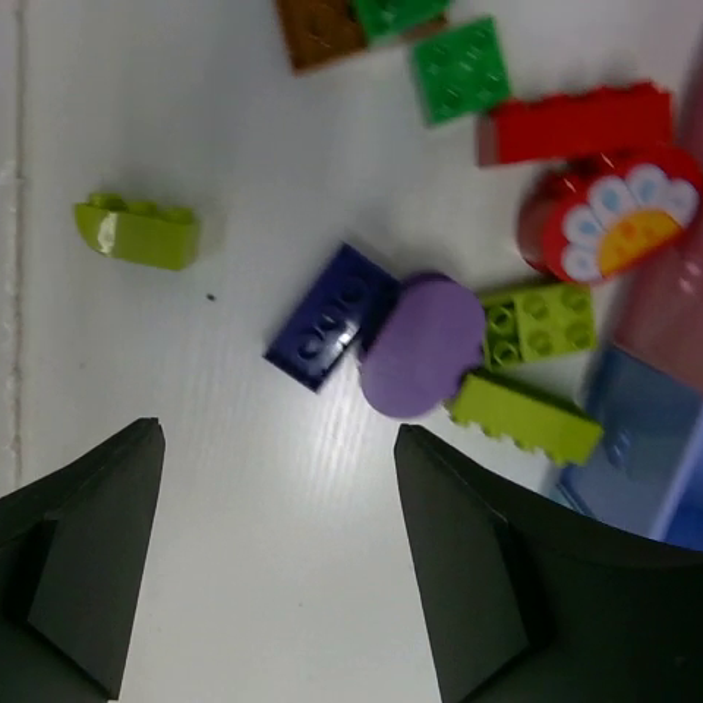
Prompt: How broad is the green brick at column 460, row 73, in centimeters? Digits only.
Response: 3.3

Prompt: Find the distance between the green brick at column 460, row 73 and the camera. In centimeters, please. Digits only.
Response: 22.1

